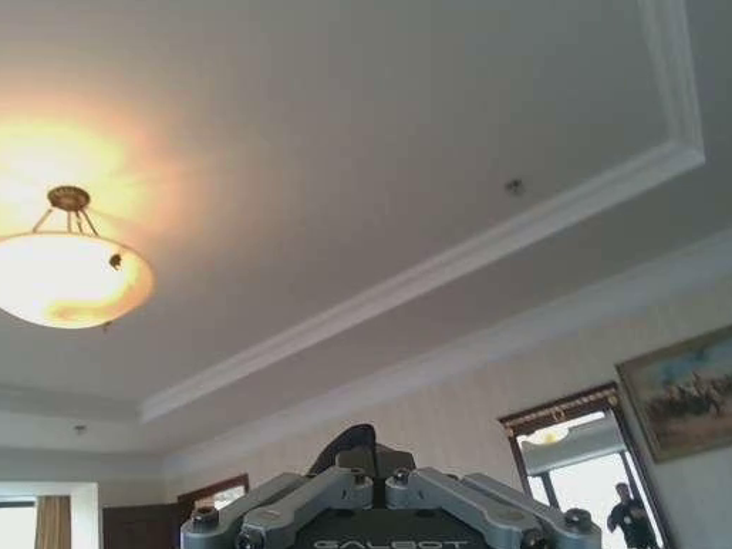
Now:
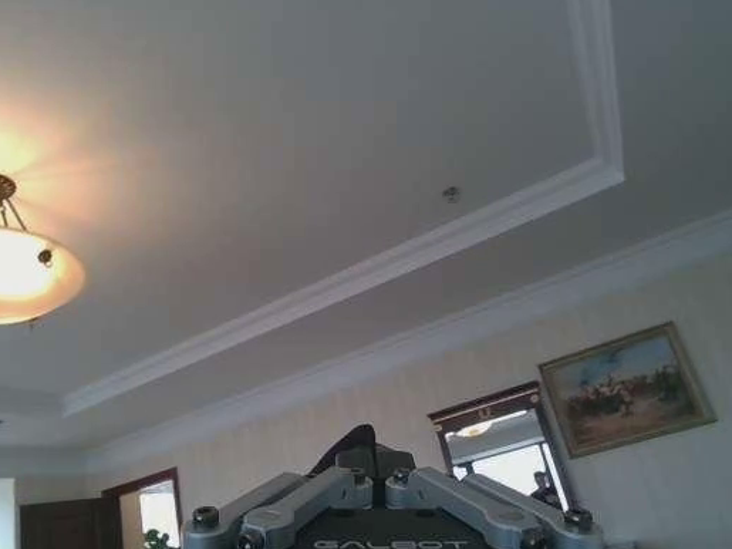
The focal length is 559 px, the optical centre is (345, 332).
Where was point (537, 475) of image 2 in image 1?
[620, 487]
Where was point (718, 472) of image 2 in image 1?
out of view
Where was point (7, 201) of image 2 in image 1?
[82, 211]
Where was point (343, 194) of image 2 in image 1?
[402, 191]
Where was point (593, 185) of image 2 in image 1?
[670, 169]
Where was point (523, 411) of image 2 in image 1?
[600, 414]
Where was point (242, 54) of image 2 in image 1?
[296, 54]
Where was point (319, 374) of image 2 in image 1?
[385, 379]
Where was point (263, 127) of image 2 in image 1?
[320, 126]
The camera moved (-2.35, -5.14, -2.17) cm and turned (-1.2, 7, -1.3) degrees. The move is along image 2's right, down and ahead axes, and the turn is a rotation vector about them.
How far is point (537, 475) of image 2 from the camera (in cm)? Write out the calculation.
In image 1: (620, 487)
Lens distortion: small
Corrected for the turn = (620, 487) rotated by (1.2, -7, 1.3) degrees = (535, 472)
Parallax in y = 472 − 475 = -3 px, too small to triangulate
Depth by eye ≈ 326.9 cm
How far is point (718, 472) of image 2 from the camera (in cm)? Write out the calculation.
In image 1: out of view, so can't triangulate
Depth by eye ≈ 289.3 cm
